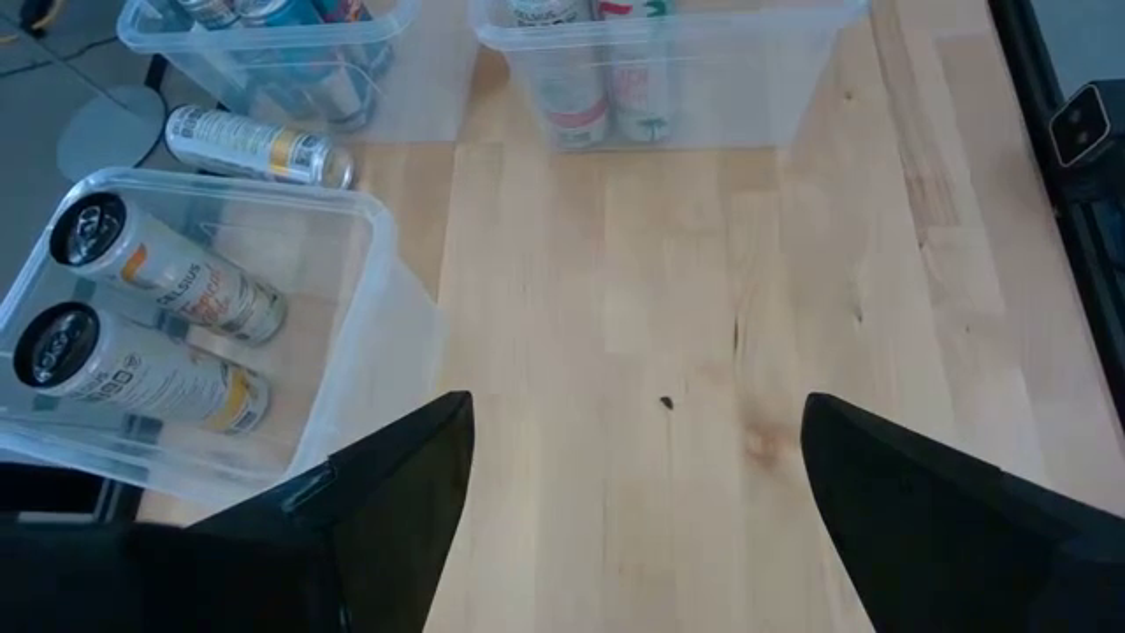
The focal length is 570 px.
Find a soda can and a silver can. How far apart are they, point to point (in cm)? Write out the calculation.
Soda can: pixel (92, 359), depth ≈ 32.4 cm
Silver can: pixel (220, 141), depth ≈ 49.5 cm
Difference in the image plane ≈ 18.3 cm
Depth difference = 49.5 - 32.4 = 17.1 cm
Total distance = sqrt(difference in the image plane^2 + depth difference^2) = sqrt(18.3^2 + 17.1^2) = 25.0 cm
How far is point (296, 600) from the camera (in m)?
0.053
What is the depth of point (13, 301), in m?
0.364
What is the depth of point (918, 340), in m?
0.401
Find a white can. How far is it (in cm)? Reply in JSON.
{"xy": [568, 87], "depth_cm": 41.7}
